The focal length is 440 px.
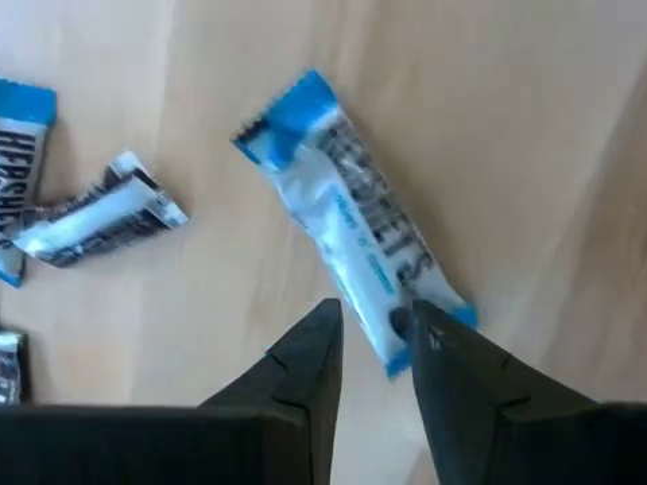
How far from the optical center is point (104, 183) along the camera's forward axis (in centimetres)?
15.1

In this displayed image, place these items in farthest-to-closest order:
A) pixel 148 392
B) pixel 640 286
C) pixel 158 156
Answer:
pixel 148 392 → pixel 158 156 → pixel 640 286

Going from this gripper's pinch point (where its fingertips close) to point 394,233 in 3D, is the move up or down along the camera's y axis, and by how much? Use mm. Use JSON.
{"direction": "up", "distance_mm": 22}

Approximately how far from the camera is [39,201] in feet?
0.593

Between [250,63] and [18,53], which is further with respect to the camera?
[18,53]

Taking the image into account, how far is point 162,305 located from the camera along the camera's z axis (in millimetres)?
177

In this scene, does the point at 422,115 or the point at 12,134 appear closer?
the point at 422,115

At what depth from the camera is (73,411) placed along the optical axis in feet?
0.120

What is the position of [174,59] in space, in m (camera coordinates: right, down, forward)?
(-0.049, -0.060, 0.144)

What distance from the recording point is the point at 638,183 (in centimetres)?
11.2

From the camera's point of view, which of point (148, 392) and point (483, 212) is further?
point (148, 392)

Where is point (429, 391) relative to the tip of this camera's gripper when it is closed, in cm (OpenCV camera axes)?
(0.7, 1.0, -2.2)

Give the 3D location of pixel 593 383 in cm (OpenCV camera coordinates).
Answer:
(8.4, 4.4, 13.0)

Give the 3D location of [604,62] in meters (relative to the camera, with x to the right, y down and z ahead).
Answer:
(0.071, -0.045, 0.107)

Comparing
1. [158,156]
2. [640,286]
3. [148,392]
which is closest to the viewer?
[640,286]

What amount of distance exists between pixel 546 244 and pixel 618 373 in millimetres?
46

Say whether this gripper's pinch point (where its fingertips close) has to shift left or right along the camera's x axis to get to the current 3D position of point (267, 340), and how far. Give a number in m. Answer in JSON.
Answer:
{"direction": "left", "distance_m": 0.035}

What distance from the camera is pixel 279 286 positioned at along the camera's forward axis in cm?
15.7

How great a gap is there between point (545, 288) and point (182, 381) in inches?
5.74

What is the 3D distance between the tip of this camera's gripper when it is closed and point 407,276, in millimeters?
21

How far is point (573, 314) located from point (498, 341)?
0.078 ft

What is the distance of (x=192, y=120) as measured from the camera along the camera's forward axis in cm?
14.9

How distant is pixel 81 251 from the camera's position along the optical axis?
6.56 inches

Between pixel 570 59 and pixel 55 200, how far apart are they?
18.7 cm

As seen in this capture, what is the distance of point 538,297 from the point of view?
0.421 feet

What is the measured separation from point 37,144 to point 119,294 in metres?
0.065

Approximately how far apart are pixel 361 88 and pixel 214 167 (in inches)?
2.25
